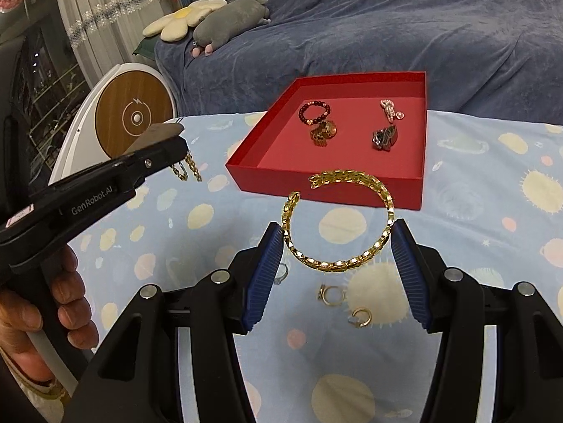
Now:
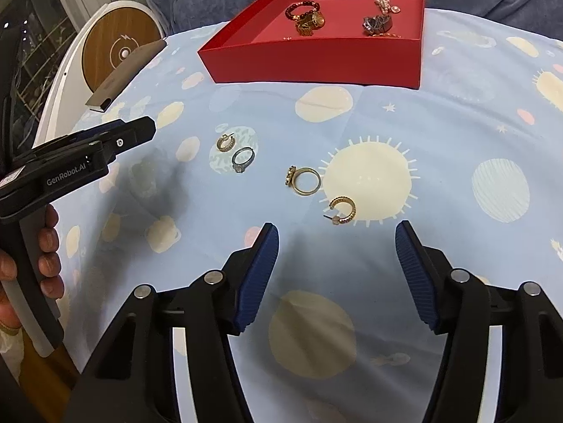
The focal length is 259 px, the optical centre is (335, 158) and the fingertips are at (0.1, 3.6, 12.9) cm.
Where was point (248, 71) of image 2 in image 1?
[273, 186]
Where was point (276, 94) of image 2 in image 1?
[301, 214]
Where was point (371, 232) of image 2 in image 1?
[383, 332]
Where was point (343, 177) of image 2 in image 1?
[361, 291]
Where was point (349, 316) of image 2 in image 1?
[369, 389]
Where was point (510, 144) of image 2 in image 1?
[493, 254]
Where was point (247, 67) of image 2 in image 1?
[272, 183]
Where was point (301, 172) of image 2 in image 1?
[329, 288]
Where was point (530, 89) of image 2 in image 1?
[516, 193]
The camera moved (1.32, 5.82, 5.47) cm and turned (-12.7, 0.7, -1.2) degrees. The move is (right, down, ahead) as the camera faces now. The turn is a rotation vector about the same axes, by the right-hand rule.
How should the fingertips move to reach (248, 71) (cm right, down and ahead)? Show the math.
Same point in image 1: (273, 186)
Lens distortion: too large to triangulate
Estimated depth ≈ 25.3 cm
Right of the camera ≈ -9.2 cm
Down from the camera ≈ -9.2 cm
Offset = (right, down, depth) − fingertips = (-9.2, -9.2, 25.3) − (0.1, 3.6, 12.9) = (-9.3, -12.8, 12.4) cm
Between the fingers? no
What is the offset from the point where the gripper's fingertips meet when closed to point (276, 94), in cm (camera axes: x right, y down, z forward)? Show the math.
Same point in image 1: (301, 214)
Lens distortion: small
Without the rotation = (301, 214) rotated by (12.7, -0.7, 1.2) degrees = (298, 155)
Shift in y = 155 − 94 = 61 px
Pixels from centre = 155 − 158 = -3 px
Depth = (focal length × move down − pixels from centre × move ahead) / shift = (259 × 5.82 − (-3) × 5.47) / 61 = (1507.38 − (-16.41)) / 61 = 1523.79 / 61 = 25.0 cm
Right of the camera ≈ -5.9 cm
Down from the camera ≈ -6.4 cm
Offset = (right, down, depth) − fingertips = (-5.9, -6.4, 25.0) − (0.1, 3.6, 12.9) = (-6.0, -10.0, 12.1) cm
Between the fingers? no
